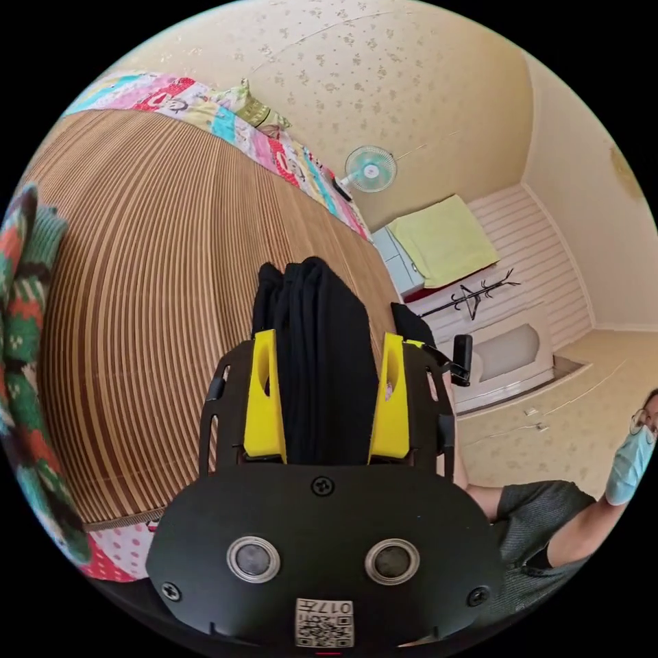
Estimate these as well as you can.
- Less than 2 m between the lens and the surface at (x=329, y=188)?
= Yes
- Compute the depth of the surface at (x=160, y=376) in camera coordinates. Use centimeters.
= 20.1
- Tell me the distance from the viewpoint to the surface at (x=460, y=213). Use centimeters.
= 212.2
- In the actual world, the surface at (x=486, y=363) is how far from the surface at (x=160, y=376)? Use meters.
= 3.414
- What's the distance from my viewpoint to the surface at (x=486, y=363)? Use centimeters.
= 237.4
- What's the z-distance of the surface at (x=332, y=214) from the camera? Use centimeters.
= 108.9
